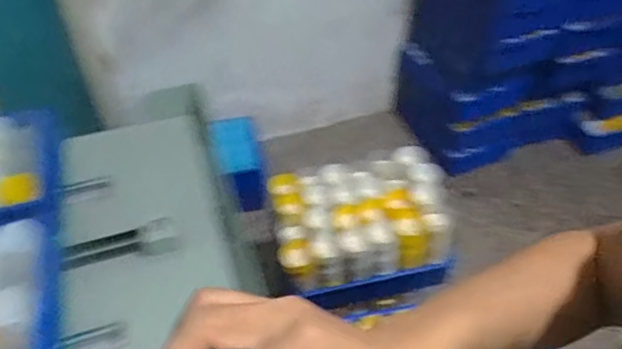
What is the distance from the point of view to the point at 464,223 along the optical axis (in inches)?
62.46

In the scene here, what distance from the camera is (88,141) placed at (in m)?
1.079

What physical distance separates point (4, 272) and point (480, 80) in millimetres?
1426

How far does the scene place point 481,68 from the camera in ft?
5.376

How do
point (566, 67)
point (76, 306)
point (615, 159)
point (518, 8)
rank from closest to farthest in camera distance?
1. point (76, 306)
2. point (518, 8)
3. point (566, 67)
4. point (615, 159)

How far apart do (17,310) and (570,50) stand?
1600 mm

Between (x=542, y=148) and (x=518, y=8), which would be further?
(x=542, y=148)

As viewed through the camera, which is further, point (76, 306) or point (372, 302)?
point (372, 302)

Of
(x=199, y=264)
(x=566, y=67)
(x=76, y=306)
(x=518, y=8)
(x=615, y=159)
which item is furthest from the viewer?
(x=615, y=159)

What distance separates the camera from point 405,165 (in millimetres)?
1226

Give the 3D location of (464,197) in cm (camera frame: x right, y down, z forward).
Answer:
(50.2, 7.6, 169.4)

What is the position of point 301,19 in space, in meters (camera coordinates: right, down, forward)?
(-0.031, -0.533, 1.779)

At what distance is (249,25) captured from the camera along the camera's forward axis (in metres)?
1.782

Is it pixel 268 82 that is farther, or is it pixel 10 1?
pixel 268 82

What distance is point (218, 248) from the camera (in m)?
1.026

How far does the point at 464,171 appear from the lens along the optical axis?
180.8 cm

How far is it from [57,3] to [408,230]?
1085 millimetres

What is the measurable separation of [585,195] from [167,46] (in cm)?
150.6

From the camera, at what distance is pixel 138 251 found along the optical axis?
0.943 metres

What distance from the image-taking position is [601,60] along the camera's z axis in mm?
1656

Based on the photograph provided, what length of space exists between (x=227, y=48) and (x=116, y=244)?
1076 mm

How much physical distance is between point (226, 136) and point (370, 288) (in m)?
0.671

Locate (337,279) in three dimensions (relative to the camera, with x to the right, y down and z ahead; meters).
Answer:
(0.059, 0.234, 1.156)
